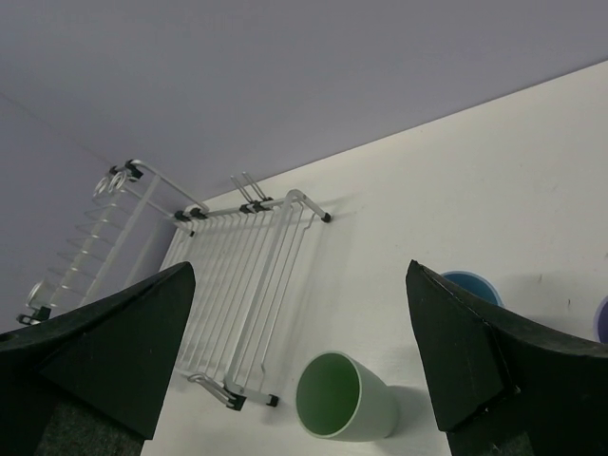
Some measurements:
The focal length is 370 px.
**Question:** Sweeping right in the camera image, does the gripper travel away from or toward the pale green cup seen at 345,404?
**Answer:** toward

**Question:** If you're looking at the light blue cup seen at 465,277 in the image and want to look at the pale green cup seen at 345,404 next, which way do you shift your gaze, left or right?
**Answer:** left

